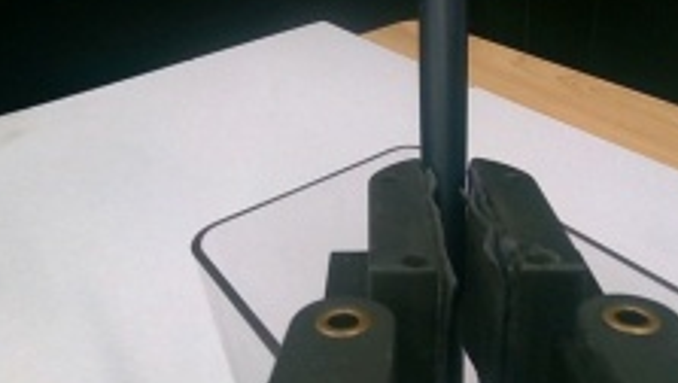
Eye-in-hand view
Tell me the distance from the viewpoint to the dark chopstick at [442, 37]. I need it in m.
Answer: around 0.09 meters
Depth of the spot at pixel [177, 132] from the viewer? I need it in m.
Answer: around 0.43 meters
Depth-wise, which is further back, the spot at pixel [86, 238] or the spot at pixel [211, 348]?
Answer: the spot at pixel [86, 238]
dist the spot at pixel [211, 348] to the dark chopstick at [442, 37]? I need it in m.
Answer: around 0.20 meters
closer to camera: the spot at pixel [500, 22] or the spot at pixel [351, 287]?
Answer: the spot at pixel [351, 287]
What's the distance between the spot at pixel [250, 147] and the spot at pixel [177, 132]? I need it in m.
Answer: around 0.06 meters
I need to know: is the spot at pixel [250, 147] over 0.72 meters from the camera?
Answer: no
